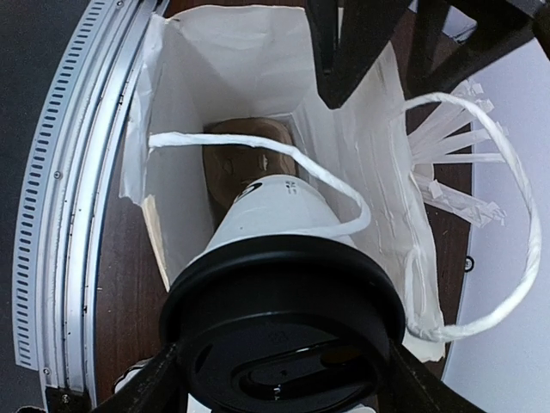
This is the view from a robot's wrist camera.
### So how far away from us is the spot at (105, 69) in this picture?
The range from the camera to the spot at (105, 69) is 0.325 meters.

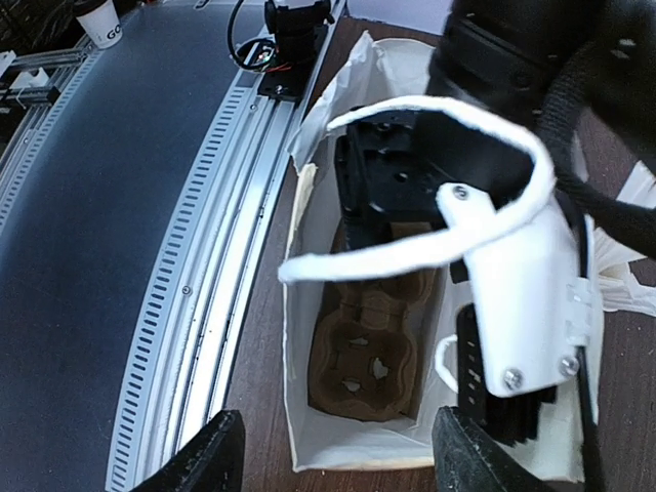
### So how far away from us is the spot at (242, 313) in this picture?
The range from the camera to the spot at (242, 313) is 0.376 meters.

